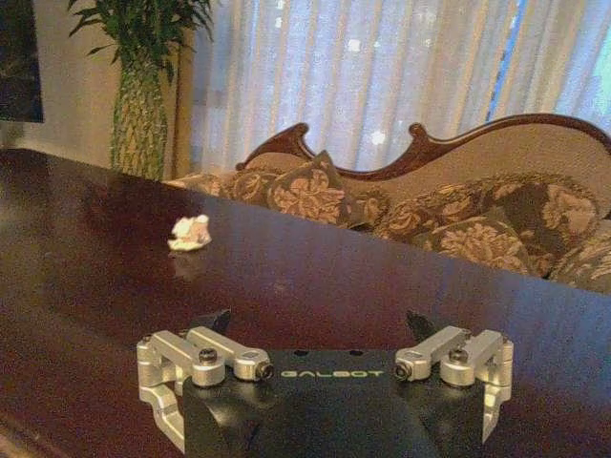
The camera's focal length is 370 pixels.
1. At what distance from the camera does the surface at column 244, row 277 appear in cm?
~38 centimeters.
2. I'm trying to tell which is farther from the camera, the surface at column 257, row 66 or the surface at column 265, row 335.
The surface at column 257, row 66.
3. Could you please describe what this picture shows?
A robot gripper reaches over a dark, glossy table with a small crumpled whitish item on it, while an ornate sofa with floral cushions, pale curtains and a tall green plant stand behind.
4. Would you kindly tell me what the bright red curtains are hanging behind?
The curtains are pale, not bright red; they hang behind the sofa.
5. How far does the camera sit from the table at pixel column 86, row 277 in cm?
~34 centimeters.
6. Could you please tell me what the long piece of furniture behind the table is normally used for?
Sitting and relaxing.
